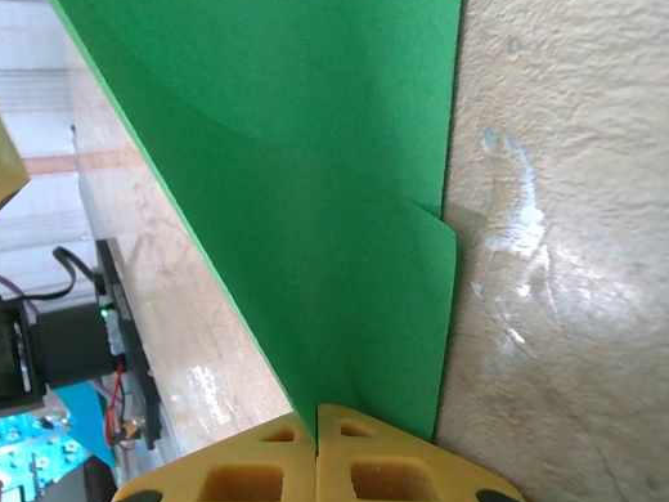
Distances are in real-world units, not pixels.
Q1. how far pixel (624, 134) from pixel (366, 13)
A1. 37 mm

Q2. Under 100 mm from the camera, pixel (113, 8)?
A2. yes

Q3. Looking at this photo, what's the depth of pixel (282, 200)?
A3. 80 mm

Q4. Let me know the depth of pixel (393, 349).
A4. 80 mm

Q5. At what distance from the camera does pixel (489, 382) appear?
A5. 66 mm

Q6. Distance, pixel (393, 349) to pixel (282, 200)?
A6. 29 mm

